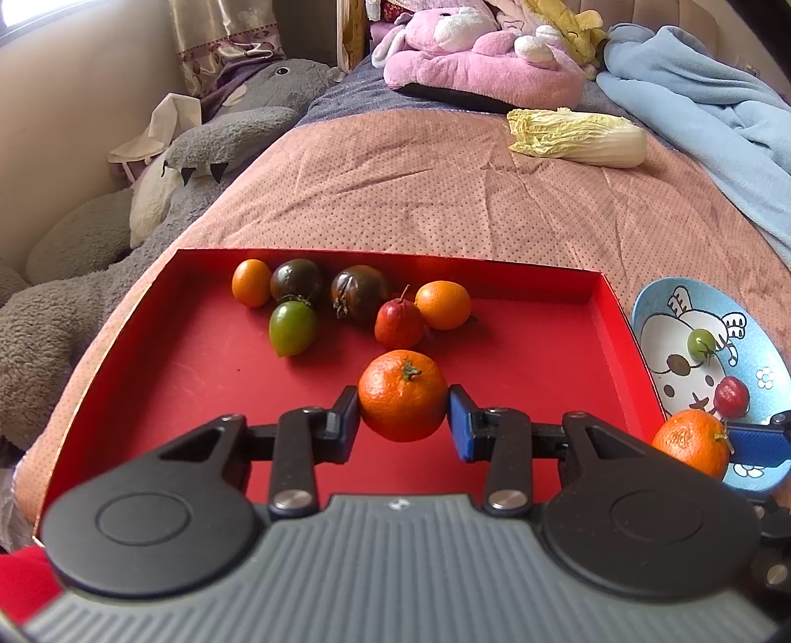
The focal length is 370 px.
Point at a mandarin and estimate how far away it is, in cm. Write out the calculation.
Location: (402, 393)
Edges: (402, 348), (402, 442)
Span in pixels = 442 − 348 = 94 px
True span ≈ 3.8 cm
Distance = focal length × true span ÷ span in pixels = 370 × 3.8 ÷ 94 = 15.0 cm
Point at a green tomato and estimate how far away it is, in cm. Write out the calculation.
Location: (291, 327)
Edges: (292, 300), (292, 356)
Span in pixels = 356 − 300 = 56 px
True span ≈ 3.4 cm
Distance = focal length × true span ÷ span in pixels = 370 × 3.4 ÷ 56 = 22.5 cm
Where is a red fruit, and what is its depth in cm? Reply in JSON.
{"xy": [398, 324], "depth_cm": 21.3}
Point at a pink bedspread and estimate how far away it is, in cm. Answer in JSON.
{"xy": [445, 197], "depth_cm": 36.0}
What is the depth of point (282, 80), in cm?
101.7
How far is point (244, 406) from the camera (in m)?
0.197
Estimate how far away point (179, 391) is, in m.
0.198
